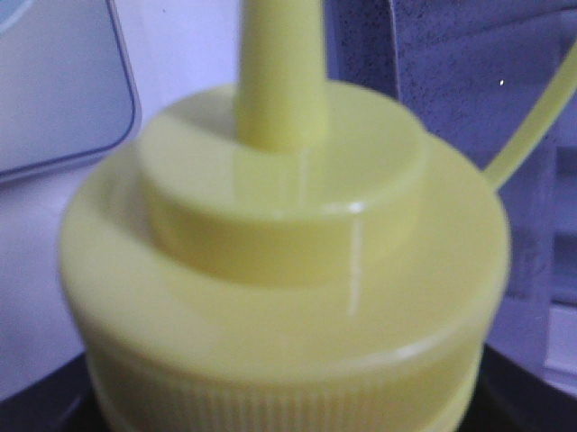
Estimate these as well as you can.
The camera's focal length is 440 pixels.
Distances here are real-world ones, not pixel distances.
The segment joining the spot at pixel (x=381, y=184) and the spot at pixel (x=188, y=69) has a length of 25.0cm.
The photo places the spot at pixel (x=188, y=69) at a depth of 28.0cm.
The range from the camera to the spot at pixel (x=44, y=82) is 18.0cm.
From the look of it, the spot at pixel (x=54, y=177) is 21.8cm from the camera.
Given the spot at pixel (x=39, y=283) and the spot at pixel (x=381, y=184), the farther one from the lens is the spot at pixel (x=39, y=283).
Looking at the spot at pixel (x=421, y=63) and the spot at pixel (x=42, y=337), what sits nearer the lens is the spot at pixel (x=42, y=337).
